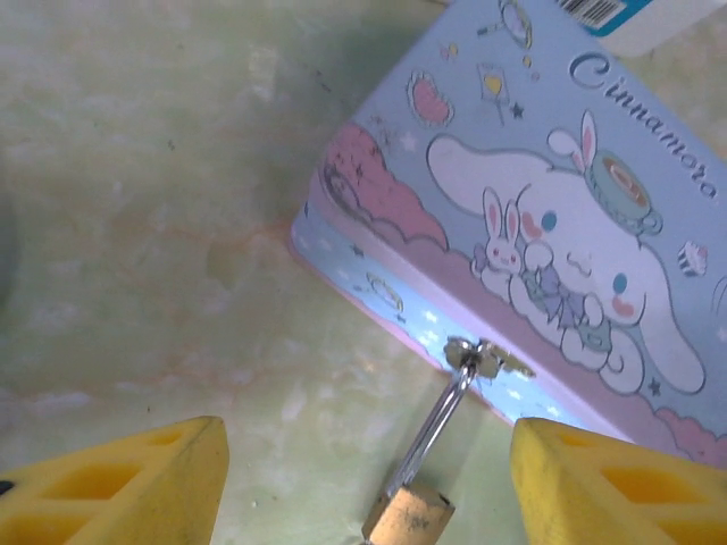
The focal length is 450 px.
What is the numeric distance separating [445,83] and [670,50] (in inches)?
10.81

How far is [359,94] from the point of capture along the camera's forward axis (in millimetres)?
224

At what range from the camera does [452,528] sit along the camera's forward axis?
195mm

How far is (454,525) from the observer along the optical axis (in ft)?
0.642

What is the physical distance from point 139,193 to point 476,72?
13.8cm

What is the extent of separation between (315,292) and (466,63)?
108 mm

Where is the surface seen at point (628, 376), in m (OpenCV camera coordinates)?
(0.089, 0.035, 0.149)

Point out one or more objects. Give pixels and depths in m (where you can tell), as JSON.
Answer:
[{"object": "cartoon tin", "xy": [546, 227], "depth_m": 0.150}, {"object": "hasp", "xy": [477, 358]}]

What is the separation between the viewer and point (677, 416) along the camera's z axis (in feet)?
0.500

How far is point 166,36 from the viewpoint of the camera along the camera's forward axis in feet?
0.648

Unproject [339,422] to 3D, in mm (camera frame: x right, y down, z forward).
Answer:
(-10, 64, 188)

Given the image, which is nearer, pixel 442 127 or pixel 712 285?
pixel 442 127

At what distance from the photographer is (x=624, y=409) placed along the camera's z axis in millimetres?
146

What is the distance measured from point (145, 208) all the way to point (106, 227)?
16 mm

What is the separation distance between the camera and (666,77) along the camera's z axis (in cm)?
30.9

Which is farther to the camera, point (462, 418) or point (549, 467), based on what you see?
point (462, 418)

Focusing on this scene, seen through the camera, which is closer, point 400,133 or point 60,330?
point 400,133

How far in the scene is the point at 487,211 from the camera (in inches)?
5.64
